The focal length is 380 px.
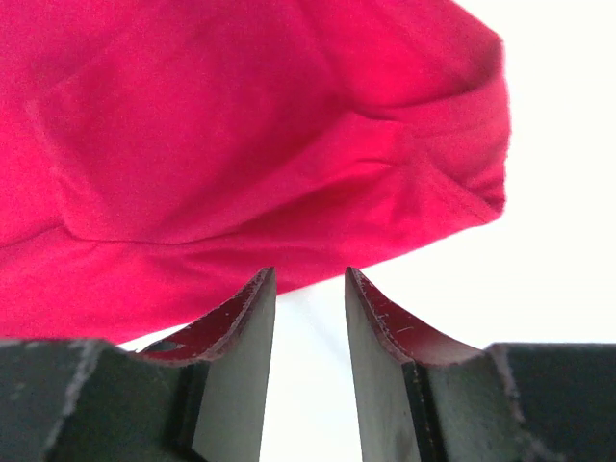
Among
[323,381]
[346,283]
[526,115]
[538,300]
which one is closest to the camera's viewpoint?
[346,283]

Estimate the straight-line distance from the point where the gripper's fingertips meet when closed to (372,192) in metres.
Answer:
0.059

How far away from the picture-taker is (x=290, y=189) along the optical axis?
0.191 meters

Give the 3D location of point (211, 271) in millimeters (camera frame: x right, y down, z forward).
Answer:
(-59, 22, 219)

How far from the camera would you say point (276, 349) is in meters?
0.237

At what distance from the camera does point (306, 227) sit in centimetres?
19.6

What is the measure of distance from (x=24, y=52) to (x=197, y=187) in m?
0.112

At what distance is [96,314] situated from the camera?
9.96 inches

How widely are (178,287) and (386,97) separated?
15.9cm

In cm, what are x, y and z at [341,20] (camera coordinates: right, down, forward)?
(1.2, -9.2, 16.2)

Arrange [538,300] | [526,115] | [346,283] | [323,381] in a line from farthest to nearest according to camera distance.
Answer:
[323,381] > [538,300] > [526,115] > [346,283]

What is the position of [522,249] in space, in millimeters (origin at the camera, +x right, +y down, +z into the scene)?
(107, 8, 191)

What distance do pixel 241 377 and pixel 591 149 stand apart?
181mm

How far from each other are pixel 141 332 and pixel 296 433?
12.9 centimetres

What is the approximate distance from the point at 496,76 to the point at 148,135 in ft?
0.560

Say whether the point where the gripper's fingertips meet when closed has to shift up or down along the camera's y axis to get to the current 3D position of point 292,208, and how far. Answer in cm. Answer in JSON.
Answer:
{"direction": "up", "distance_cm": 3.0}

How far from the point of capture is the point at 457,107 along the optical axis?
164mm

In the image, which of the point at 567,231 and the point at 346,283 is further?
the point at 567,231

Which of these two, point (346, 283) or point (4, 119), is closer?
point (346, 283)

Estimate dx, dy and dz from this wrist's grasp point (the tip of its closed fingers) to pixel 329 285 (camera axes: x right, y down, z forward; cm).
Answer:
(1.1, 1.3, 6.6)

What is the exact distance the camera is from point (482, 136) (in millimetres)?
168

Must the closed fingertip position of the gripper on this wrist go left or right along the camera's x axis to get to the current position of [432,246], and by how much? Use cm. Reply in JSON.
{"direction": "right", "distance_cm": 6.4}

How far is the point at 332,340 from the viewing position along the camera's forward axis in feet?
0.750

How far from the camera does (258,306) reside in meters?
0.103

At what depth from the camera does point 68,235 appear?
23.2 centimetres

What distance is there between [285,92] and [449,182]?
0.284 feet

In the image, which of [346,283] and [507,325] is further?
[507,325]
